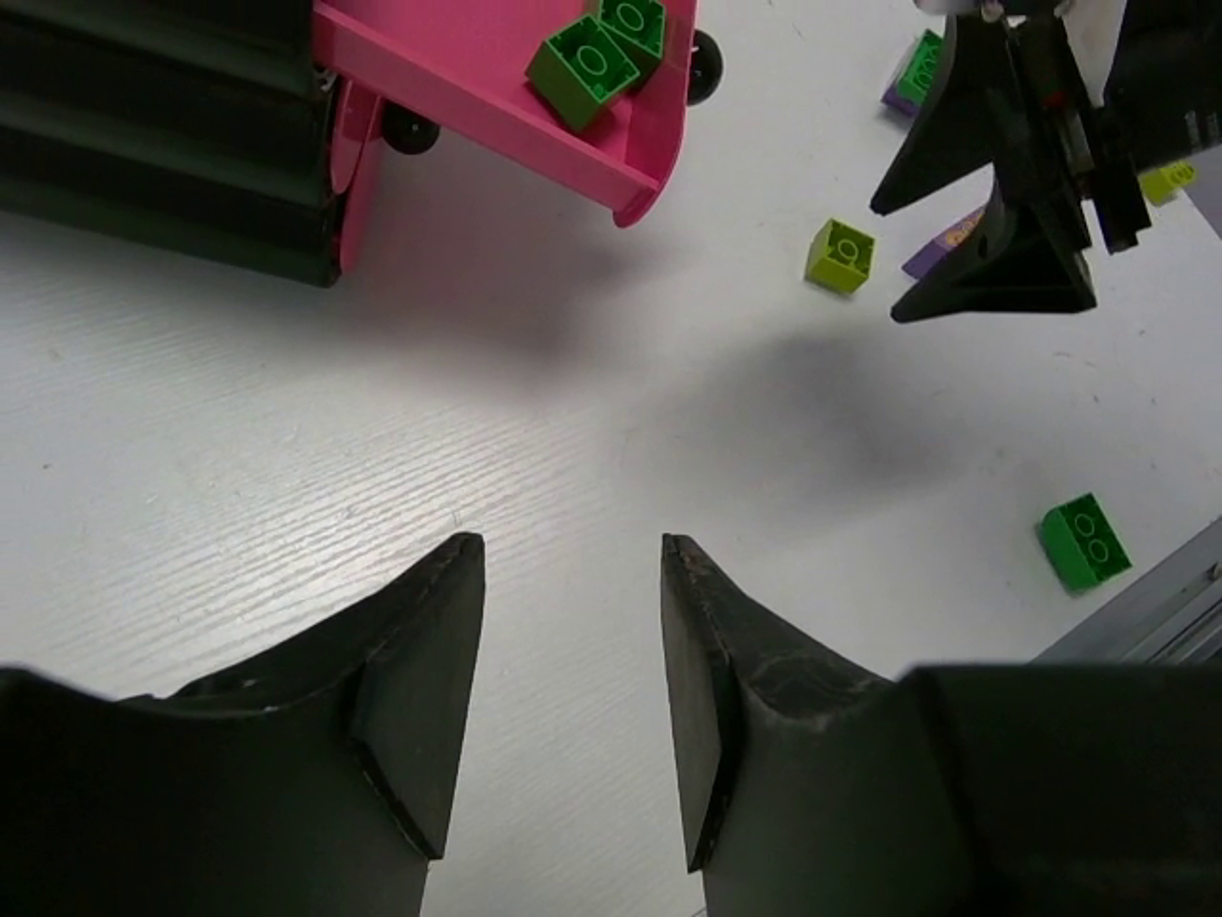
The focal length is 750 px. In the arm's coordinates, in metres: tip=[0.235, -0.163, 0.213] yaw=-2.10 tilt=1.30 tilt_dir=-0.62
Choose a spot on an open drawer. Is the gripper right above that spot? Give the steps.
Open drawer: pixel (478, 119)
Spot straight below the gripper: (452, 675)
Error right in the picture: about -0.021 m, after correcting for the viewing angle (in raw pixels, the point is right of the landing spot)
Error up in the picture: about 0.172 m
Picture right, in the arm's axes = (cos(yaw), sin(yaw)) = (cos(-2.10), sin(-2.10)) = (-0.505, -0.863)
Picture up, in the arm's axes = (-sin(yaw), cos(yaw)) = (0.863, -0.505)
Move = error right * picture right + error up * picture up = -0.021 * (-0.505, -0.863) + 0.172 * (0.863, -0.505) = (0.159, -0.069) m
Target = tip + move = (0.235, -0.163) + (0.159, -0.069) = (0.394, -0.232) m
Length of the move = sqrt(0.159^2 + (-0.069)^2) = 0.173 m
Lined up (within 0.02 m)? 0.173 >= 0.02, so no
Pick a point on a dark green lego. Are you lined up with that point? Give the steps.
Dark green lego: pixel (1083, 541)
Spot straight below the gripper: (452, 675)
Error right in the picture: about 0.355 m
Error up in the picture: about 0.087 m
Picture right, in the arm's axes = (cos(yaw), sin(yaw)) = (cos(-2.10), sin(-2.10)) = (-0.505, -0.863)
Picture up, in the arm's axes = (-sin(yaw), cos(yaw)) = (0.863, -0.505)
Move = error right * picture right + error up * picture up = 0.355 * (-0.505, -0.863) + 0.087 * (0.863, -0.505) = (-0.104, -0.350) m
Target = tip + move = (0.235, -0.163) + (-0.104, -0.350) = (0.131, -0.513) m
Length of the move = sqrt((-0.104)^2 + (-0.350)^2) = 0.365 m
Lined up (within 0.02 m)? 0.365 >= 0.02, so no
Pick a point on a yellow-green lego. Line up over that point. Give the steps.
Yellow-green lego: pixel (841, 255)
Spot straight below the gripper: (452, 675)
Error right in the picture: about 0.207 m
Error up in the picture: about 0.248 m
Picture right, in the arm's axes = (cos(yaw), sin(yaw)) = (cos(-2.10), sin(-2.10)) = (-0.505, -0.863)
Picture up, in the arm's axes = (-sin(yaw), cos(yaw)) = (0.863, -0.505)
Move = error right * picture right + error up * picture up = 0.207 * (-0.505, -0.863) + 0.248 * (0.863, -0.505) = (0.109, -0.304) m
Target = tip + move = (0.235, -0.163) + (0.109, -0.304) = (0.344, -0.467) m
Length of the move = sqrt(0.109^2 + (-0.304)^2) = 0.323 m
Lined up to begin with (within 0.02 m)? 0.323 >= 0.02, so no
